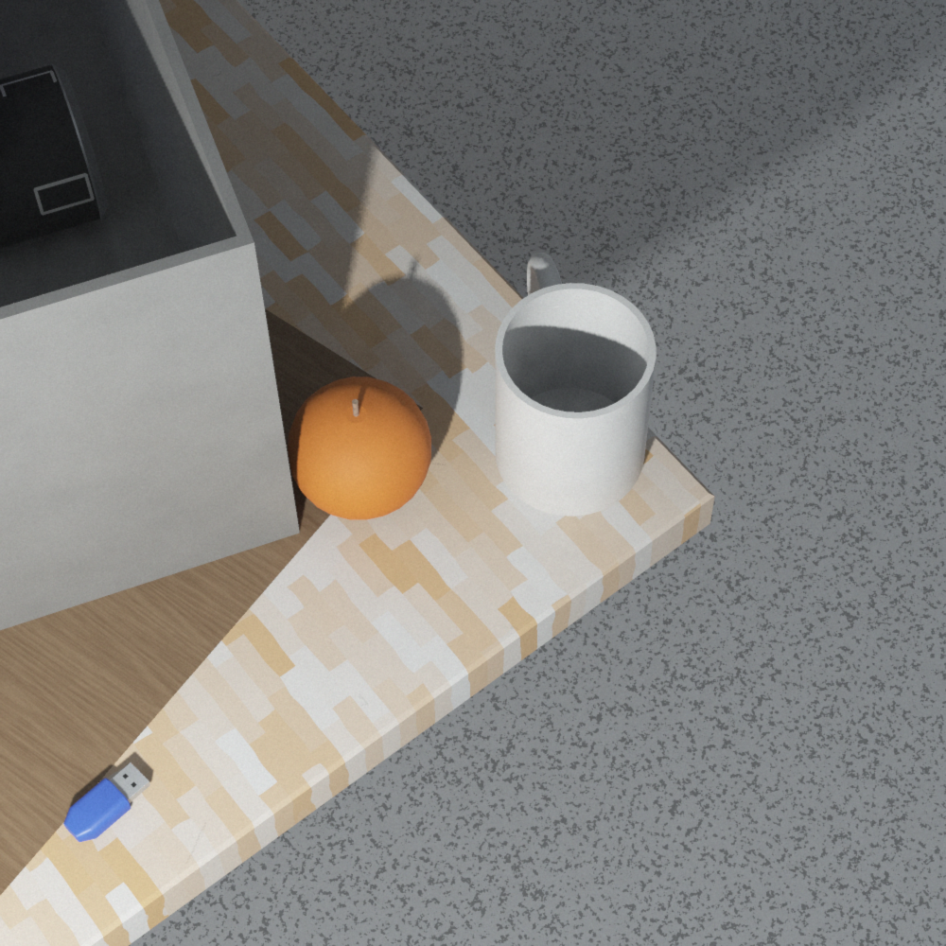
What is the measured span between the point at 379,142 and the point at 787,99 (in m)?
0.400

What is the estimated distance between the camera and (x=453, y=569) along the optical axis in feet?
3.287

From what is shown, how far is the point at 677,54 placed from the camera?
2264mm

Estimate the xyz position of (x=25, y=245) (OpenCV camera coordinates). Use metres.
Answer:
(-0.212, -0.108, 1.085)

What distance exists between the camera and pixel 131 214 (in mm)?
1094

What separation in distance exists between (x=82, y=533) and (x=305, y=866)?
37.51 inches

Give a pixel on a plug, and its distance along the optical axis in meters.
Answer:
(105, 804), 0.938 meters

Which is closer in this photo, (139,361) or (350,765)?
(139,361)

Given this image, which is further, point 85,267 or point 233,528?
point 85,267

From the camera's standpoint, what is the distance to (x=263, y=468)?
954 millimetres

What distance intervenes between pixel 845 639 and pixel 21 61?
1.031 meters

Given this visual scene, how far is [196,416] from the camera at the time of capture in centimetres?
90.2

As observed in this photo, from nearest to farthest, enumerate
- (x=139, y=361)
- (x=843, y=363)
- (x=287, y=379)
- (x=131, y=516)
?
(x=139, y=361) < (x=131, y=516) < (x=287, y=379) < (x=843, y=363)

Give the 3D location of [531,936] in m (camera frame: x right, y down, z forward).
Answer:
(0.046, 0.368, 1.821)

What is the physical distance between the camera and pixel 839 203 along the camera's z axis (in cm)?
217.3

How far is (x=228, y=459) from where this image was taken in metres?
0.938

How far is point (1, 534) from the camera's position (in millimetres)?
924

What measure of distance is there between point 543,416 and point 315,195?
218mm
